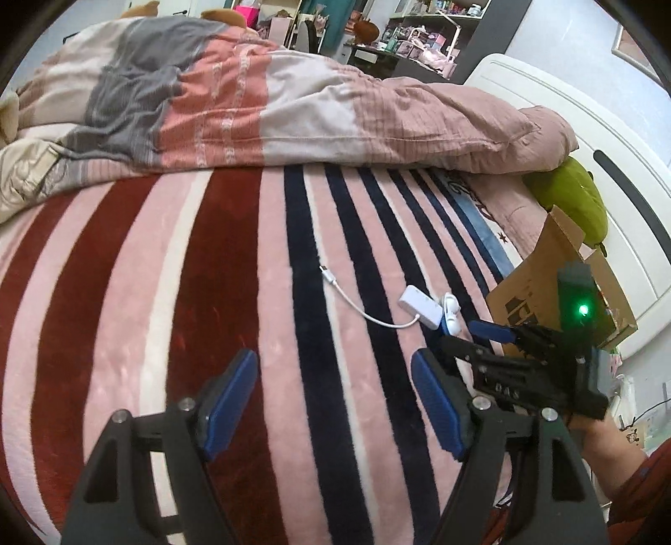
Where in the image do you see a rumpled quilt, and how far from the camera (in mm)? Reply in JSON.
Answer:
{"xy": [293, 105], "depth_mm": 315}

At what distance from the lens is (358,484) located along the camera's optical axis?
0.148 meters

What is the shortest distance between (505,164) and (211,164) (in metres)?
0.628

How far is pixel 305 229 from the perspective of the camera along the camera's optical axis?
295 mm

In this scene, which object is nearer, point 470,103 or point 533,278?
point 533,278

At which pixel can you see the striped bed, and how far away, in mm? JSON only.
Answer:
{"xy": [209, 273], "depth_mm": 216}

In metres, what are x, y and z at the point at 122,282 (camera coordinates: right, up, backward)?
(-0.193, 0.001, -0.174)

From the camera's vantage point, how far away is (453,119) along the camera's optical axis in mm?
396

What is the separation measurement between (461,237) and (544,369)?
316 millimetres

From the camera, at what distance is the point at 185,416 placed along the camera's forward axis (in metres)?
0.064

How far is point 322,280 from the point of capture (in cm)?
25.6

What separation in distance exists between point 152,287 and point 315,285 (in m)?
0.155

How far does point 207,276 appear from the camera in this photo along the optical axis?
0.697ft

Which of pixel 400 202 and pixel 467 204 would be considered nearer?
pixel 400 202

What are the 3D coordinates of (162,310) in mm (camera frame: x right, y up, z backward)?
(-143, -23, -177)

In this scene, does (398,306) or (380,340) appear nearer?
(380,340)

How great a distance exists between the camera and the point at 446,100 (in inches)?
16.04

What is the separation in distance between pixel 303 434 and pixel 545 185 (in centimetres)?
83.9

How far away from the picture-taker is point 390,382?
21.2 cm
